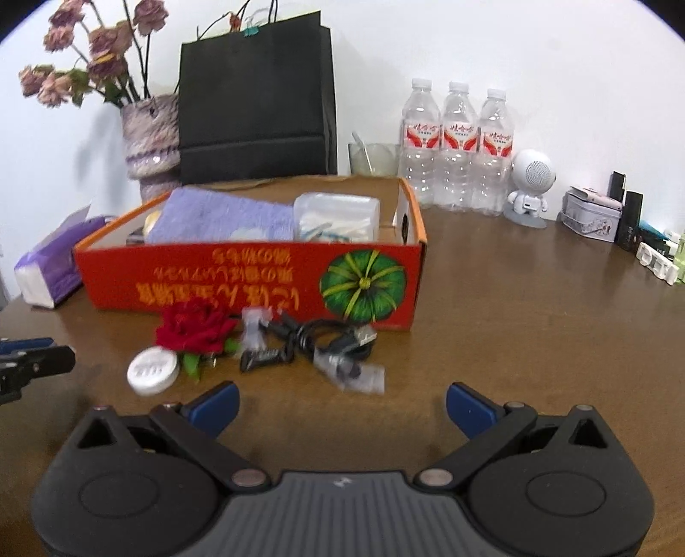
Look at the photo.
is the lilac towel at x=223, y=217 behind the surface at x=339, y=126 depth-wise No
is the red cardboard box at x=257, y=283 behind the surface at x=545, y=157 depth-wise No
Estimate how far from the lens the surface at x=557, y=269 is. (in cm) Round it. The camera is 33 cm from the surface at x=557, y=269.
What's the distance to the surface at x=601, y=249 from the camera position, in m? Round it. It's roughly 0.40 m from the lens.
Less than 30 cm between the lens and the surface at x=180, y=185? No
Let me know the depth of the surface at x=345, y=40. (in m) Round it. That's 0.39 m.
